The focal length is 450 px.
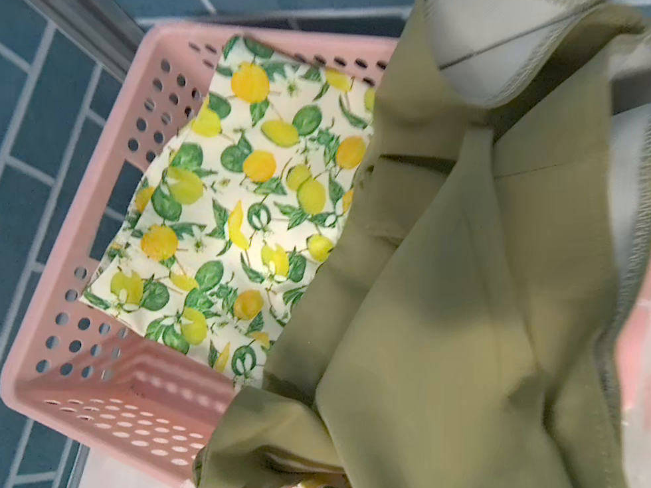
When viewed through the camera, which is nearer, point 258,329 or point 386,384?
point 386,384

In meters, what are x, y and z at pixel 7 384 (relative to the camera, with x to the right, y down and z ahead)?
(-0.190, 0.082, 0.307)

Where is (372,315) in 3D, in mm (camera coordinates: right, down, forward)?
(26, 35, 227)

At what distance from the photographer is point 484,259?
0.632ft

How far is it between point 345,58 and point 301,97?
3.6 cm

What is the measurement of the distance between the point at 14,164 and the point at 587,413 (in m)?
0.418

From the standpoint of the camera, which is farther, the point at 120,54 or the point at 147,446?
the point at 120,54

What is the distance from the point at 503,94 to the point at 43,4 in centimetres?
34.2

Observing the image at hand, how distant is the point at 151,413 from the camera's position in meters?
0.332

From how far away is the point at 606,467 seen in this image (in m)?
0.154

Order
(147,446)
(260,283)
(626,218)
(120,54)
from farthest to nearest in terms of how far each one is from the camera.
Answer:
(120,54) → (260,283) → (147,446) → (626,218)

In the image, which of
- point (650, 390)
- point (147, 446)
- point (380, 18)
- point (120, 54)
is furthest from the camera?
point (120, 54)

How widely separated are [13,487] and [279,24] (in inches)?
15.60

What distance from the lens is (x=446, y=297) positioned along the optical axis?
201 mm

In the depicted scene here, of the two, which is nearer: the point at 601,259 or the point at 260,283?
the point at 601,259

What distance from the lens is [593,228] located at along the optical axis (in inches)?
7.16

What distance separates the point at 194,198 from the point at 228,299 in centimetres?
7.0

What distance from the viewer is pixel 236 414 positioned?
23.4cm

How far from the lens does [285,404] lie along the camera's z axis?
0.237 m

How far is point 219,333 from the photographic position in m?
0.319

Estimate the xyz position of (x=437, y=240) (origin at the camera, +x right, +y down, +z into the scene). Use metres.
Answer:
(0.054, -0.001, 0.208)

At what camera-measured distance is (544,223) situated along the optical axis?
19.0cm

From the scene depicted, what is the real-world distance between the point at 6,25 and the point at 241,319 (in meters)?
0.260
